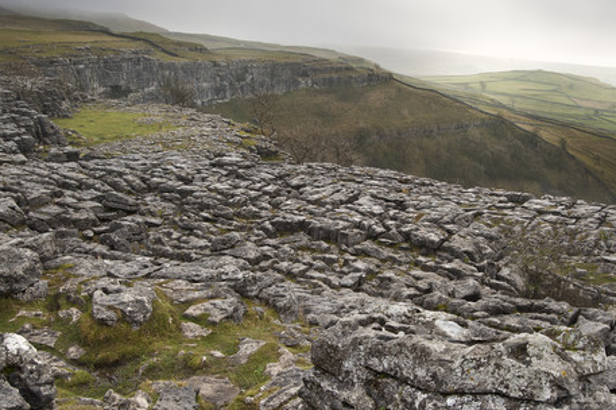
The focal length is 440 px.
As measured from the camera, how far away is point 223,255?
28.5m

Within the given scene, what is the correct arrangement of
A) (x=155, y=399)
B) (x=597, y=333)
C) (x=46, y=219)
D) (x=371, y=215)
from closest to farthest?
(x=155, y=399) → (x=597, y=333) → (x=46, y=219) → (x=371, y=215)

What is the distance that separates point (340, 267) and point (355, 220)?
771 cm

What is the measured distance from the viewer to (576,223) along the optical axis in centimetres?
4244

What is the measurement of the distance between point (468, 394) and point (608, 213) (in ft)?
160

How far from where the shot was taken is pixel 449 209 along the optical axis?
4150 cm

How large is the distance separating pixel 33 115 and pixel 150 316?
45.2 metres

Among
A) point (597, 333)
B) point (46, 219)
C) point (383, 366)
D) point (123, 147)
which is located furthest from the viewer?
point (123, 147)

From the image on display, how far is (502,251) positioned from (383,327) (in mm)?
26442

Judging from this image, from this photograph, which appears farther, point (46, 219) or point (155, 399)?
point (46, 219)

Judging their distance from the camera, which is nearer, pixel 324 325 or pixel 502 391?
pixel 502 391

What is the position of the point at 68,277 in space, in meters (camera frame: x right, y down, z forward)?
(-10.74, 3.34, 20.82)

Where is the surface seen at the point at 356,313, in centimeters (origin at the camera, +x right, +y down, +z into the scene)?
(140, 309, 1216)

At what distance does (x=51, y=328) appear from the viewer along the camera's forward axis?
16972 mm

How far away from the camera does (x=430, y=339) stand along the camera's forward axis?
31.5 feet

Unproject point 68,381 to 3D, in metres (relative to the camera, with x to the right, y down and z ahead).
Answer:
(-7.53, 5.62, 14.36)

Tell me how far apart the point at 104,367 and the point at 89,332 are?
147 centimetres

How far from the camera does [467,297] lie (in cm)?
2505

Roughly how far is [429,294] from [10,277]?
1971 cm

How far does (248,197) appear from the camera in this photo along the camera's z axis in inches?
1620

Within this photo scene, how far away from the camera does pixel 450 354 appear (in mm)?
8788

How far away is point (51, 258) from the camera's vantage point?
22.6 meters
